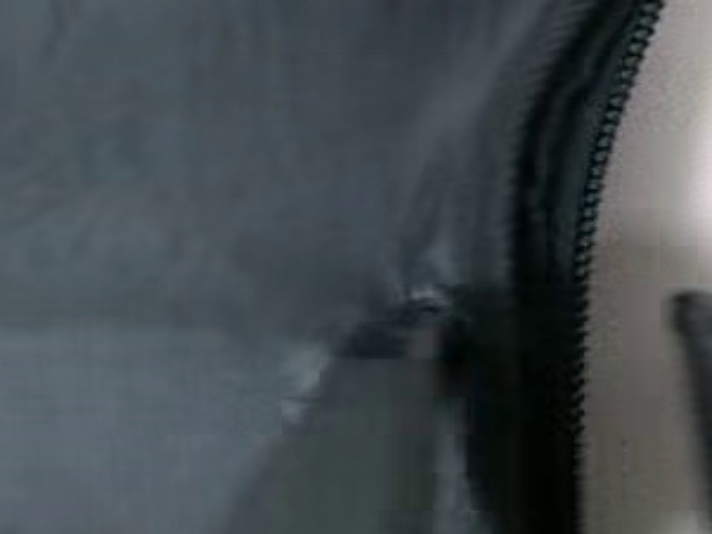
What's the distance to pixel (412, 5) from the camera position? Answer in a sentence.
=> I'd estimate 12.4 cm.
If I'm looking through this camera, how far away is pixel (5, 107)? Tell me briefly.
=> 15.9 cm, roughly.
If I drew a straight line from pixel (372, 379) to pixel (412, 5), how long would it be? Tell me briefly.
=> Somewhere around 5.9 cm.
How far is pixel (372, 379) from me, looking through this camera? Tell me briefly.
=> Depth: 8.7 cm.
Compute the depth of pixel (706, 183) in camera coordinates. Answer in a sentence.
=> It's about 11.4 cm away.
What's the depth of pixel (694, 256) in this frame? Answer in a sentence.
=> Its depth is about 11.2 cm.
